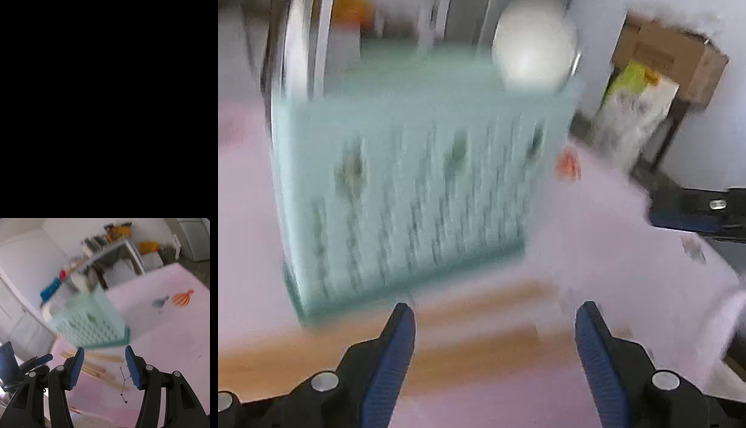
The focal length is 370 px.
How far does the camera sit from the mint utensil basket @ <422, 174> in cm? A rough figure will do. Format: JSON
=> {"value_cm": 19}
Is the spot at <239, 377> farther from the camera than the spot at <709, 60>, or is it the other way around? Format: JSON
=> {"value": "spot at <709, 60>"}
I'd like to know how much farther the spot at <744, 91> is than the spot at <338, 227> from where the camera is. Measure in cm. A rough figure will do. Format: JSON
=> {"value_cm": 119}
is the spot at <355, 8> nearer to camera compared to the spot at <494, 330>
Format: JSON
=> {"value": false}
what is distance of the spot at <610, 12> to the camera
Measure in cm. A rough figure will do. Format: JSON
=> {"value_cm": 185}
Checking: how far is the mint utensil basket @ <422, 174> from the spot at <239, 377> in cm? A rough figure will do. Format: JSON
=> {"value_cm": 15}
